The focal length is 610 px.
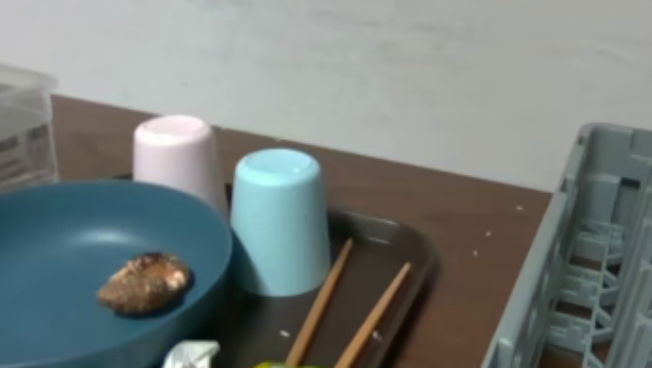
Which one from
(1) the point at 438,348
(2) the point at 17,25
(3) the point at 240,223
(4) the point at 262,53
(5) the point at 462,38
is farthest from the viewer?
(2) the point at 17,25

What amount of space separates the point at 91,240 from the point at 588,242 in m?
0.378

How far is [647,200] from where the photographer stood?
17.62 inches

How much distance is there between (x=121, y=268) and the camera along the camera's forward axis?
15.95 inches

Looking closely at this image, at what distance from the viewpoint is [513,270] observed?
459 mm

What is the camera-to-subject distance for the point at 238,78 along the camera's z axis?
701 mm

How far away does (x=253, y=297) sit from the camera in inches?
16.46

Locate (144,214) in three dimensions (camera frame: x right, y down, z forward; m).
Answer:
(-0.128, 0.023, 0.455)

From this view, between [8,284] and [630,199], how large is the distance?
459 mm

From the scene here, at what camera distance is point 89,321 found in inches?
15.33

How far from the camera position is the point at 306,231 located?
41.5 centimetres

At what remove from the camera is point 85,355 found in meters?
0.301

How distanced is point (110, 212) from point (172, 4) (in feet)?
1.055

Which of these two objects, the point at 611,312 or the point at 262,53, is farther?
the point at 262,53

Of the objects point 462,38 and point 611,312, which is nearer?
point 611,312

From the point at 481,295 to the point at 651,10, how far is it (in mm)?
292

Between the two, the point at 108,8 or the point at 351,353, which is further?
the point at 108,8

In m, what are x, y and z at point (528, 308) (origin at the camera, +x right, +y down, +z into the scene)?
(0.089, 0.054, 0.255)

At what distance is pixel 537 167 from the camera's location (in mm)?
594

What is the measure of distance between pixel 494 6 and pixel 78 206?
0.389 m

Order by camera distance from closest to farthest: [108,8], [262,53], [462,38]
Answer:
[462,38] → [262,53] → [108,8]

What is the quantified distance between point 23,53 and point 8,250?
46.1cm

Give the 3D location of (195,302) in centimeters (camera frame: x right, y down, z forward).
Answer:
(-7.0, 6.5, 33.8)
